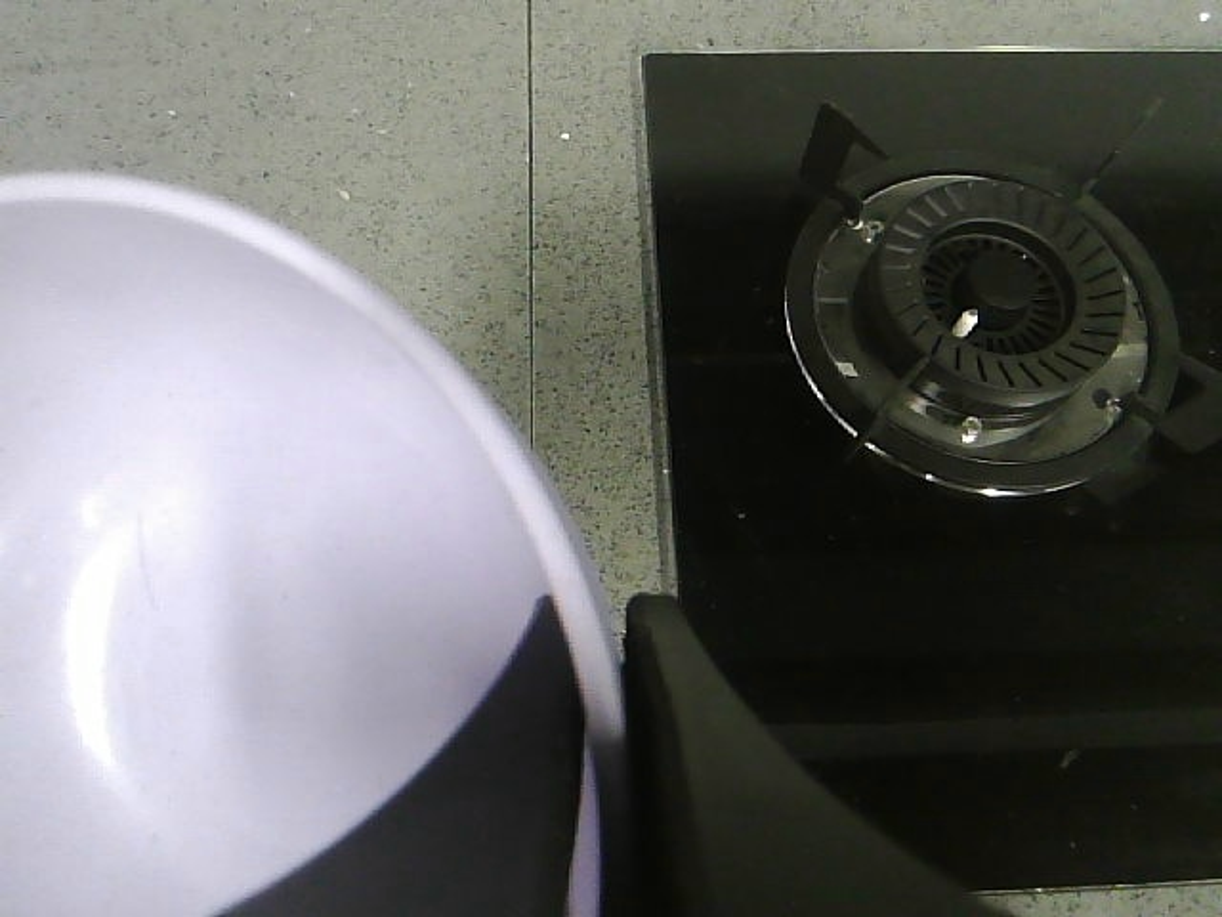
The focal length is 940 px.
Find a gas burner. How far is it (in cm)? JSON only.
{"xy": [982, 323], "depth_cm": 41.5}
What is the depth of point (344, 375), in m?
0.136
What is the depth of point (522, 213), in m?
0.456
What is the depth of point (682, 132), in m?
0.478
